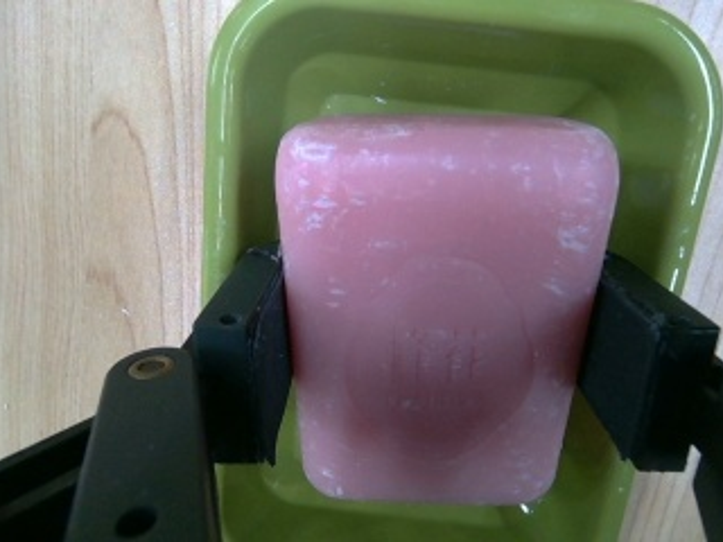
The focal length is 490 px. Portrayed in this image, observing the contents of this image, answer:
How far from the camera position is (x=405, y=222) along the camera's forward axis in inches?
2.86

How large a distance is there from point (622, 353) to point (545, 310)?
1.3 cm

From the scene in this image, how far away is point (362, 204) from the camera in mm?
73

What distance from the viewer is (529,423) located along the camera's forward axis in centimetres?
8.2

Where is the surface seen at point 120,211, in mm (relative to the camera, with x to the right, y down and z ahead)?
(-64, -16, 134)

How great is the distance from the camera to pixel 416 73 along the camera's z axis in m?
0.111

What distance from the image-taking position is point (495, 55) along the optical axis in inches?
3.89

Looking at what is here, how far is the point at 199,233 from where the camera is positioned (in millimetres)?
133

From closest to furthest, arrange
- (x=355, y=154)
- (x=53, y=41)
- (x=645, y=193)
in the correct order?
(x=355, y=154) → (x=645, y=193) → (x=53, y=41)

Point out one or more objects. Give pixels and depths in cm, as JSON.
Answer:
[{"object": "pink soap", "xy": [443, 306], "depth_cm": 7.6}]

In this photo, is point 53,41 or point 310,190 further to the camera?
point 53,41

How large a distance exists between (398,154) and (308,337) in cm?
3.3

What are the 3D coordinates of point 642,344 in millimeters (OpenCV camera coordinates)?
(41, 11, 69)

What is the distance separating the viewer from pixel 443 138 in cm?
7.1

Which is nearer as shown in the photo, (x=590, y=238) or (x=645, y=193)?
(x=590, y=238)

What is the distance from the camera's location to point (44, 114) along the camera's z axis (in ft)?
0.425

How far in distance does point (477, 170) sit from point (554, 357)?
0.110 feet

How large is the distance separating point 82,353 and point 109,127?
0.065 metres
